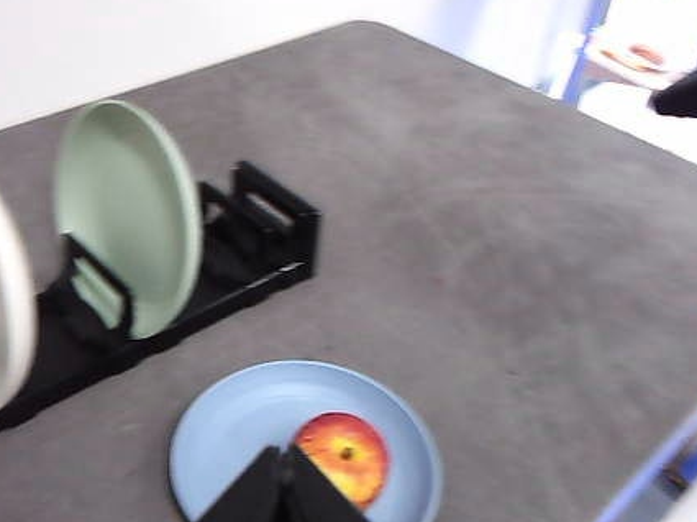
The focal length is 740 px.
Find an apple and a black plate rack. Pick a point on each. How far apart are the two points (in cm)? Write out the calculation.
Apple: at (340, 442), depth ≈ 56.2 cm
Black plate rack: at (259, 228), depth ≈ 70.8 cm
Difference in the image plane ≈ 19.0 cm
Depth difference = 70.8 - 56.2 = 14.6 cm
Straight-line distance = √(difference in the image plane² + depth difference²) = √(19.0² + 14.6²) = 24.0 cm
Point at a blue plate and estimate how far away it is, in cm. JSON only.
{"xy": [256, 409], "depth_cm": 60.6}
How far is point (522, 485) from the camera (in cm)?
57.6
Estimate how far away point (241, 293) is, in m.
0.688
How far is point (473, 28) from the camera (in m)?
1.467
